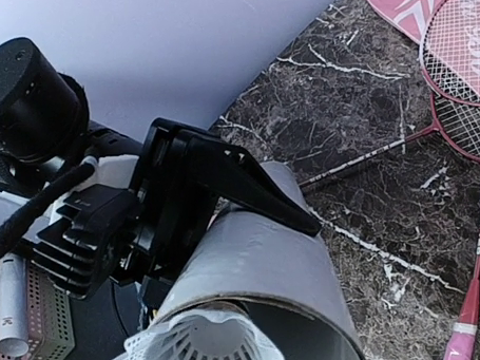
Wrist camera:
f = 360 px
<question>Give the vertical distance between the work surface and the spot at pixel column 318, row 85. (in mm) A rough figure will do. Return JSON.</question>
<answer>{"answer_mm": 0}</answer>
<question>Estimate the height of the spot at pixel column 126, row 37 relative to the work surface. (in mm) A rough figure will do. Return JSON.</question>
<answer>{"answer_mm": 231}</answer>
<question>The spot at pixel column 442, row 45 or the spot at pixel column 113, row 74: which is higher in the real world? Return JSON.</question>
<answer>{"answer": "spot at pixel column 113, row 74"}</answer>
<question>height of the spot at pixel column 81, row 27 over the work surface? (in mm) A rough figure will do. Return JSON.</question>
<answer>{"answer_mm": 307}</answer>
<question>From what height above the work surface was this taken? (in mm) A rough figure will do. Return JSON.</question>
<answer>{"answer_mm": 373}</answer>
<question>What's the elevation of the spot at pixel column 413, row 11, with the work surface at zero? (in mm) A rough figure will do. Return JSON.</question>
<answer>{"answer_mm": 15}</answer>
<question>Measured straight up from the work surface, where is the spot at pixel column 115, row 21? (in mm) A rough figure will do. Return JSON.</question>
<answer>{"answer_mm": 266}</answer>
